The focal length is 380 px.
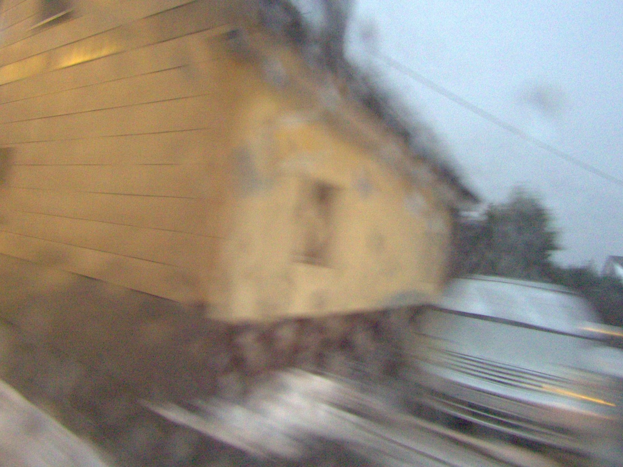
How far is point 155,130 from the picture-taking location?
3330mm

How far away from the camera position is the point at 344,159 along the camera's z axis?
16.1 ft

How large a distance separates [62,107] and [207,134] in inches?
88.3

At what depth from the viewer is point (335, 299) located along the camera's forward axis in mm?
4919

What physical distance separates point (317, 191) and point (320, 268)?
181cm

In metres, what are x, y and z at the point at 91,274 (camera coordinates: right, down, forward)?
(-2.05, 0.38, 3.68)

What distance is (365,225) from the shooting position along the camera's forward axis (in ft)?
17.8

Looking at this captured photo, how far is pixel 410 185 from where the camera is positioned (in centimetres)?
696

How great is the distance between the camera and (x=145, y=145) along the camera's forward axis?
3.42 m

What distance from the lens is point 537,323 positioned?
383 cm

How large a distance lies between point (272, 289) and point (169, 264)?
1019mm

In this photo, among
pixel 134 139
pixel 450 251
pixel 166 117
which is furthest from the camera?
pixel 450 251

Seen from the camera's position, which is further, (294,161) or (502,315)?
(502,315)

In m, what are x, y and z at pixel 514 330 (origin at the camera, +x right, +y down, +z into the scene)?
(1.94, 0.89, 3.55)

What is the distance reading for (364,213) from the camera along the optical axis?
5462mm

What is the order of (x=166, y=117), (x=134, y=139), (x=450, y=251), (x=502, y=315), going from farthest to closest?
(x=450, y=251) > (x=502, y=315) > (x=134, y=139) > (x=166, y=117)

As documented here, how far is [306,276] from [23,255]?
127 inches

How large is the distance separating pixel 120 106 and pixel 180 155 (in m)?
1.05

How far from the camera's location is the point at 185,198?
3.06 metres

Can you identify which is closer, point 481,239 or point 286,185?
point 286,185

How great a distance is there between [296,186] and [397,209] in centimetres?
374

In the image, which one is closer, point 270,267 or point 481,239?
point 270,267

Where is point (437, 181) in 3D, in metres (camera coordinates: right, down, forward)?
(2.31, -0.92, 6.96)
